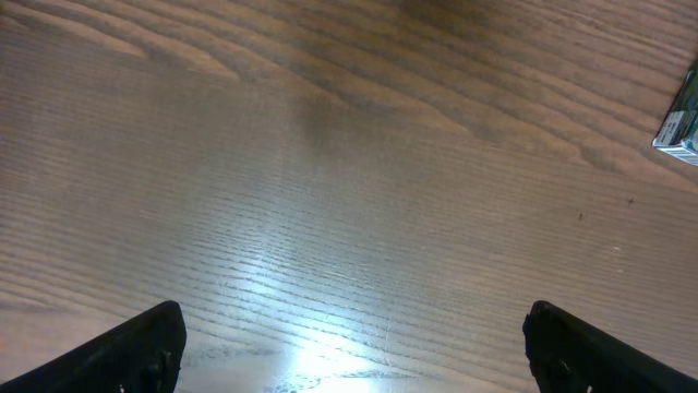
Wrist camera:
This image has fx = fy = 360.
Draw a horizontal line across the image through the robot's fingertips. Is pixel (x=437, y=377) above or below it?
below

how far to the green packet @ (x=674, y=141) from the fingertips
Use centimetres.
27.5

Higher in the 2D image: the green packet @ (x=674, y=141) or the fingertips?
the green packet @ (x=674, y=141)

